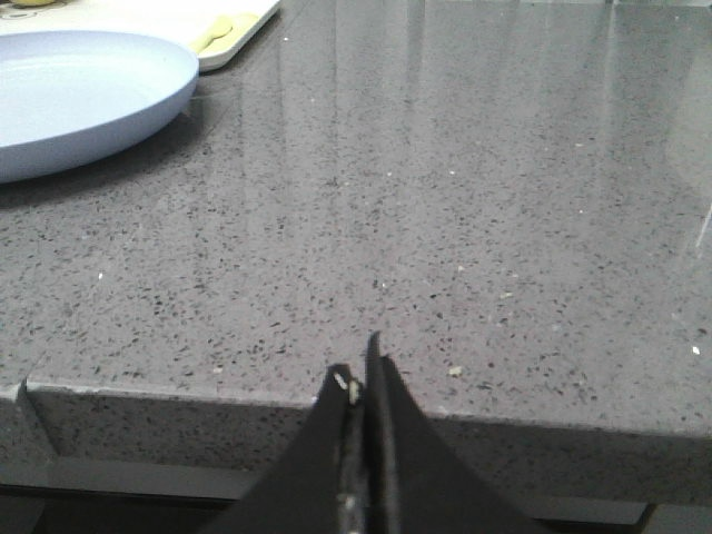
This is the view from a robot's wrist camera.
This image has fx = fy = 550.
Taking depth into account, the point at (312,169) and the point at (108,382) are 6.4 inches apart.
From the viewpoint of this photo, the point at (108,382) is 7.1 inches away.
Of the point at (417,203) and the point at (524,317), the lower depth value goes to the point at (524,317).
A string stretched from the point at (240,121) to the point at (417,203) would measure 5.8 inches.
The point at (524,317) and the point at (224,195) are 6.3 inches apart.
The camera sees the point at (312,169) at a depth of 12.0 inches.
